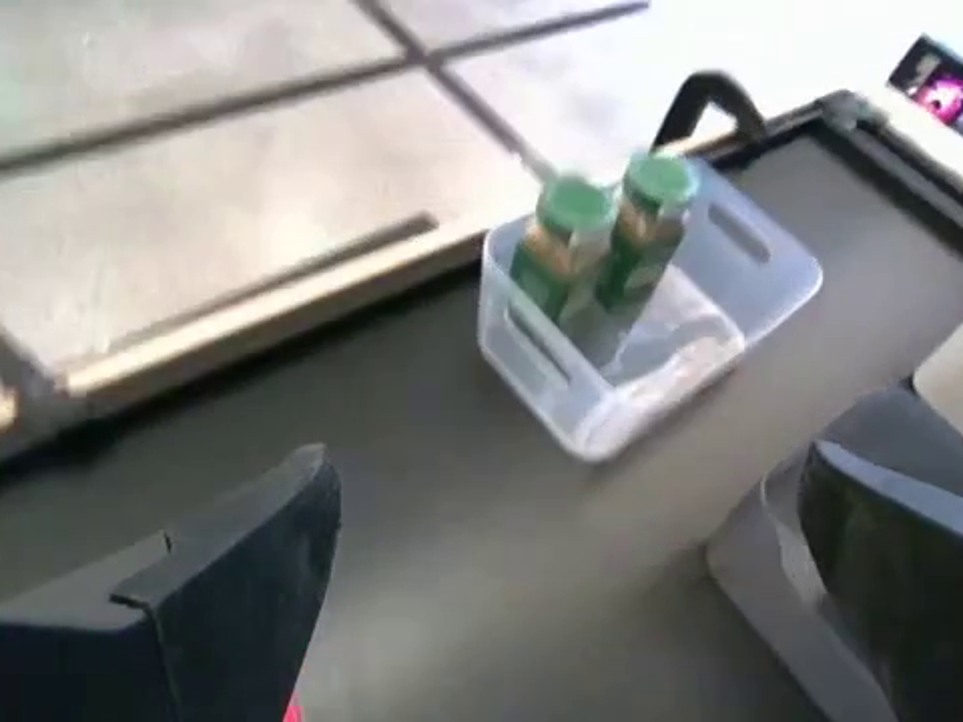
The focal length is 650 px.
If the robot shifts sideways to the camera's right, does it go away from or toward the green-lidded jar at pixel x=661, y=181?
toward

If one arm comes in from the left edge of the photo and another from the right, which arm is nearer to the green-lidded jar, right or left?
right

